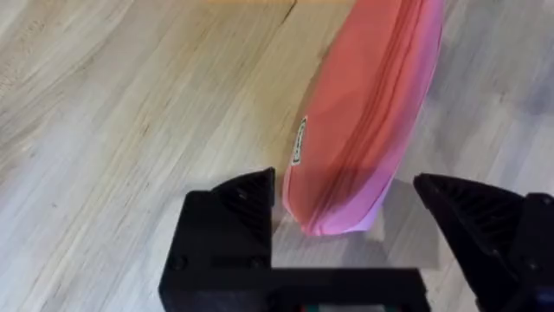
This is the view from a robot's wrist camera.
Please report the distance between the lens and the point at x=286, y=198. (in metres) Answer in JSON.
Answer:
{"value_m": 0.26}
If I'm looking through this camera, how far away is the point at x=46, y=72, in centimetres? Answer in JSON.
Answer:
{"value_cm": 30}
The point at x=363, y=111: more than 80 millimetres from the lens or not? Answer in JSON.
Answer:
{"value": true}
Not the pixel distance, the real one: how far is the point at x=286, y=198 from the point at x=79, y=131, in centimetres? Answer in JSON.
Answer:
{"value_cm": 20}
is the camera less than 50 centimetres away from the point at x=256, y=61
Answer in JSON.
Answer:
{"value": true}
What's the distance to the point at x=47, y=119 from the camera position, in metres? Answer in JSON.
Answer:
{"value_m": 0.29}
